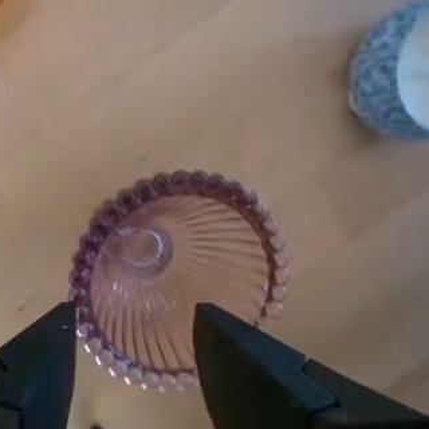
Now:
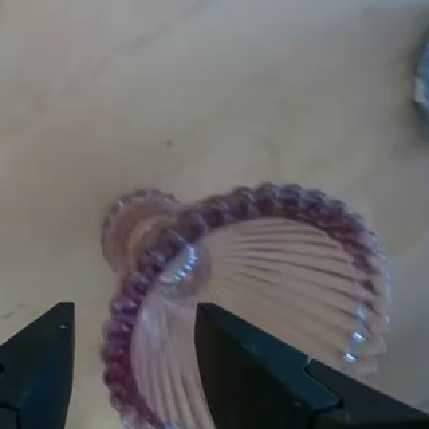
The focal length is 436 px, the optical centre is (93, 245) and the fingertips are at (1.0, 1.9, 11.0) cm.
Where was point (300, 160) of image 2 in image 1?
[255, 164]
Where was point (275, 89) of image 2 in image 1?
[227, 107]
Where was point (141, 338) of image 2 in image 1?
[112, 302]
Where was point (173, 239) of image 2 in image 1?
[116, 210]
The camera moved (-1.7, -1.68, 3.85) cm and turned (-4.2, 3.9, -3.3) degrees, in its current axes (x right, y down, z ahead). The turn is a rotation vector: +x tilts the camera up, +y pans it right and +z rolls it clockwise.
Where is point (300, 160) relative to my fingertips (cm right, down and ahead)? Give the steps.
Match in image 1: (255, 164)
Lens distortion: small
Without the rotation = (255, 164) rotated by (4.2, -3.9, 3.3) degrees = (229, 141)
Parallax in x = 229 - 300 = -71 px
Pixels from centre = 229 - 93 = 136 px
Depth = (focal length * move right - pixels from centre * move ahead) / parallax = (436 * (-1.7) - 136 * 3.85) / (-71) = (-741.2 - 523.6) / (-71) = -1264.8 / (-71) = 17.8 cm
Right of the camera = (x - centre x) * depth / focal length = (300 - 93) * 17.8 / 436 = 8.5 cm
Down from the camera = (y - centre y) * depth / focal length = (160 - 245) * 17.8 / 436 = -3.5 cm
Offset = (right, down, depth) - fingertips = (8.5, -3.5, 17.8) - (1.0, 1.9, 11.0) = (7.5, -5.4, 6.8) cm
Is that point where the fingertips would close? no
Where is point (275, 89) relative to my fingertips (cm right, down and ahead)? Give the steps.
Match in image 1: (227, 107)
Lens distortion: small
Without the rotation = (227, 107) rotated by (4.2, -3.9, 3.3) degrees = (207, 81)
Parallax in x = 207 - 275 = -68 px
Pixels from centre = 207 - 93 = 114 px
Depth = (focal length * move right - pixels from centre * move ahead) / parallax = (436 * (-1.7) - 114 * 3.85) / (-68) = (-741.2 - 438.9) / (-68) = -1180.1 / (-68) = 17.4 cm
Right of the camera = (x - centre x) * depth / focal length = (275 - 93) * 17.4 / 436 = 7.3 cm
Down from the camera = (y - centre y) * depth / focal length = (89 - 245) * 17.4 / 436 = -6.2 cm
Offset = (right, down, depth) - fingertips = (7.3, -6.2, 17.4) - (1.0, 1.9, 11.0) = (6.3, -8.1, 6.4) cm
Is that point where the fingertips would close? no
